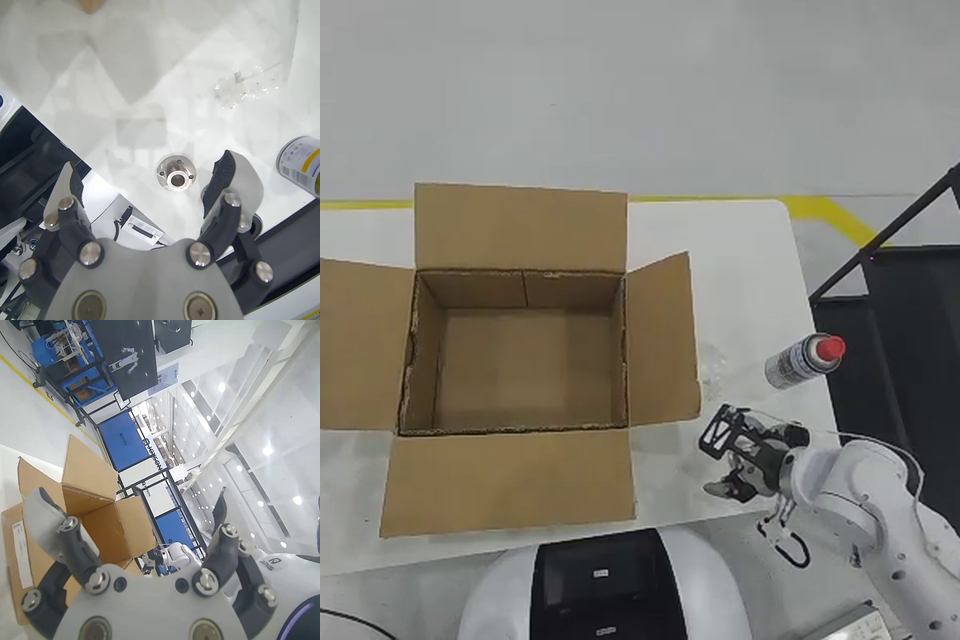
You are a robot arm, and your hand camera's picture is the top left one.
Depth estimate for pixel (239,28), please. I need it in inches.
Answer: roughly 6.1 inches
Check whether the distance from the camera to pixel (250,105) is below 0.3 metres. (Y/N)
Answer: Y
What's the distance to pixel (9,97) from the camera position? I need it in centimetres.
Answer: roughly 39.7 centimetres
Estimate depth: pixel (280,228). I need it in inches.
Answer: roughly 19.6 inches
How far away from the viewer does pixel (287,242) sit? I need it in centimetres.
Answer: roughly 52.8 centimetres
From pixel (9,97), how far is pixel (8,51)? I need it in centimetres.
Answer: roughly 37.1 centimetres
